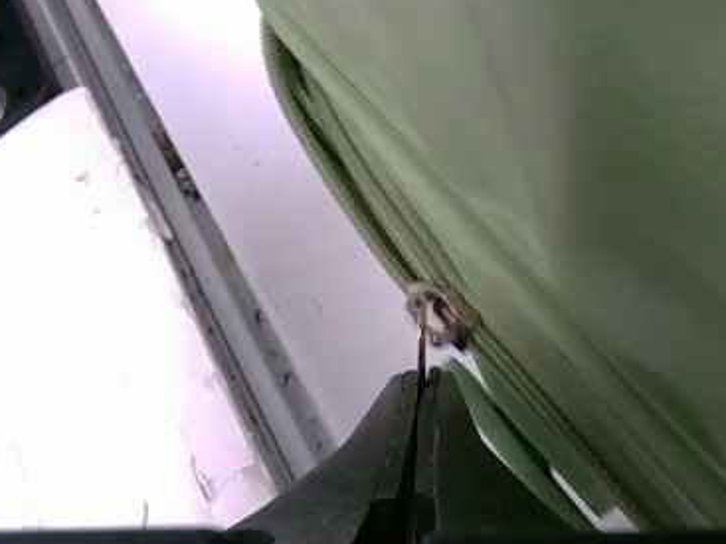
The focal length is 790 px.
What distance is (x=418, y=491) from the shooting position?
0.280 feet

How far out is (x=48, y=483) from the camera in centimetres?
29.8

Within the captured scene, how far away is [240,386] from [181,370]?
2.6 centimetres

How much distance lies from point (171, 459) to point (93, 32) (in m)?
0.22

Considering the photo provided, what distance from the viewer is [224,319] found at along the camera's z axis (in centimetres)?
30.2

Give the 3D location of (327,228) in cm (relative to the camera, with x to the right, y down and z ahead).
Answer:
(-1.4, -1.7, 29.2)

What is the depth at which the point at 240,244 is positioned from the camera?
307mm

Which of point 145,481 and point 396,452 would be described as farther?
point 145,481

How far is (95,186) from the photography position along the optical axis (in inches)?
13.57

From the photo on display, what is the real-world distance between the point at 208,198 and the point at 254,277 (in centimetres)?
4.4

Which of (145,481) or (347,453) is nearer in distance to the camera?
(347,453)

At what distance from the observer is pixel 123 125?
359 millimetres

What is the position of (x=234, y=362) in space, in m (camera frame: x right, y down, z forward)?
(-0.048, 0.034, 0.291)

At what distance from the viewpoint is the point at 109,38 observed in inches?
14.95

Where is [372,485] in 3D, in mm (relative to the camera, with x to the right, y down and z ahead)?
(1, 24, 86)

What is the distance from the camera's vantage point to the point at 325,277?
0.29 meters

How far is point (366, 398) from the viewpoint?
265mm

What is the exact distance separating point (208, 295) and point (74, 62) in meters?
0.15

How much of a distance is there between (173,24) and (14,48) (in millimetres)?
90

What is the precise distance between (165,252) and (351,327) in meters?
0.09
